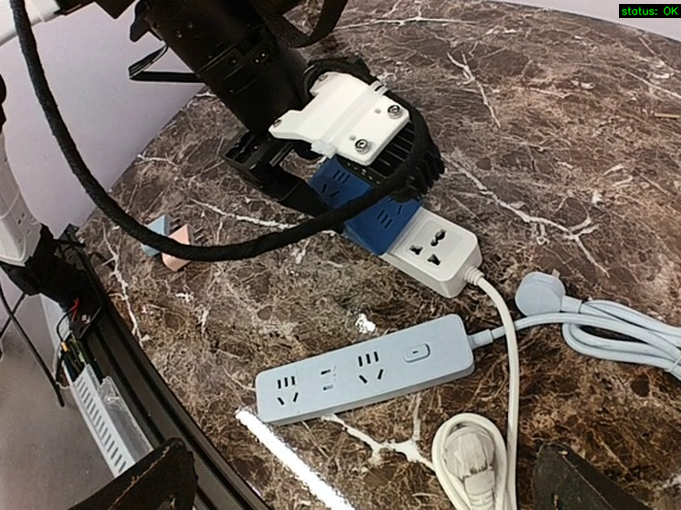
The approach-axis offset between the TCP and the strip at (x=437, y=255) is 21.8 centimetres.
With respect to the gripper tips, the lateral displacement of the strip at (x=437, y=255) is 5.5 centimetres to the right.
